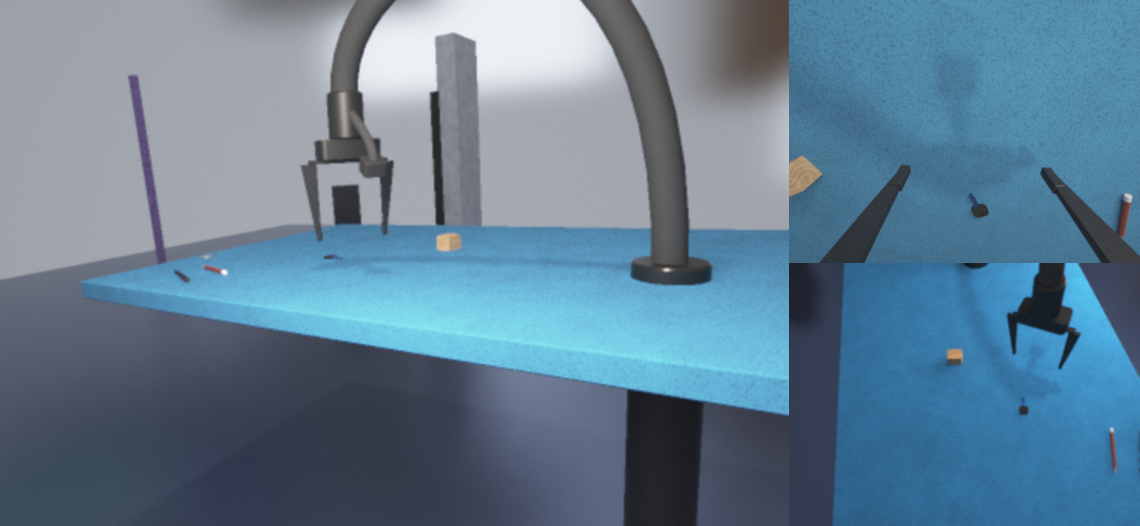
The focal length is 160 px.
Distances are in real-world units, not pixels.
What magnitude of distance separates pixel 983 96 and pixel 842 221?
10.08 inches

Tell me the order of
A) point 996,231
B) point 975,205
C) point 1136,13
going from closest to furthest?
1. point 1136,13
2. point 975,205
3. point 996,231

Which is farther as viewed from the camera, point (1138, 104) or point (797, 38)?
point (1138, 104)

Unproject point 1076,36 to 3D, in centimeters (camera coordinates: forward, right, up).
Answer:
(12.7, 8.9, 7.5)

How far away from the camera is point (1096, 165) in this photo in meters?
0.18

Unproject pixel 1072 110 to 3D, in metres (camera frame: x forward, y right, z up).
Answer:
(0.154, 0.104, 0.020)

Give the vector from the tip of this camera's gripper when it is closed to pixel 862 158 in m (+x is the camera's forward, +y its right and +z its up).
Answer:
(0.052, -0.121, 0.000)

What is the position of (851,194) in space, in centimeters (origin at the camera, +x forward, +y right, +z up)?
(19.9, -14.2, -7.9)

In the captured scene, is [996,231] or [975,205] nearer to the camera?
[975,205]

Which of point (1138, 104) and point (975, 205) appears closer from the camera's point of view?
point (1138, 104)

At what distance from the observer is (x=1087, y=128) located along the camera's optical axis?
16.2cm

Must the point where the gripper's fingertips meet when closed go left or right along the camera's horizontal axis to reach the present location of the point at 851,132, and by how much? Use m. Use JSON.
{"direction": "left", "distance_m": 0.124}

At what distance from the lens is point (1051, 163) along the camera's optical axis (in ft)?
0.59

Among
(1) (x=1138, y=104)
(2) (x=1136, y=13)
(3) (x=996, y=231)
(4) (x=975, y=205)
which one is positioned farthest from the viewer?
(3) (x=996, y=231)

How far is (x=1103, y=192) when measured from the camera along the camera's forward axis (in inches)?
7.95

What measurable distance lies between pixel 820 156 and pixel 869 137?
6.4 centimetres

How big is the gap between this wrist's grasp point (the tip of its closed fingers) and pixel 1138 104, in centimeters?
16.8

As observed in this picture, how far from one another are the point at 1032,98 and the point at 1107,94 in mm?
69

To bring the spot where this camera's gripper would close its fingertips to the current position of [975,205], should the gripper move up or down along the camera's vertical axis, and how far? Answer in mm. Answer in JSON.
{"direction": "down", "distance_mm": 66}

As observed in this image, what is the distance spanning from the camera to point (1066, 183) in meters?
0.20

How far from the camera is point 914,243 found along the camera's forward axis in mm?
246

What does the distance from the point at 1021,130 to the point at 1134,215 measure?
0.22 meters

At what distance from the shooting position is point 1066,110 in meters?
0.15

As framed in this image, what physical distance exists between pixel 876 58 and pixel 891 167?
0.11 metres

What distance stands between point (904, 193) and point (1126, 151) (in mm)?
260

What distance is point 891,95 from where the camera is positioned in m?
0.14

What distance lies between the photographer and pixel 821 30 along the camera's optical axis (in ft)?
0.40
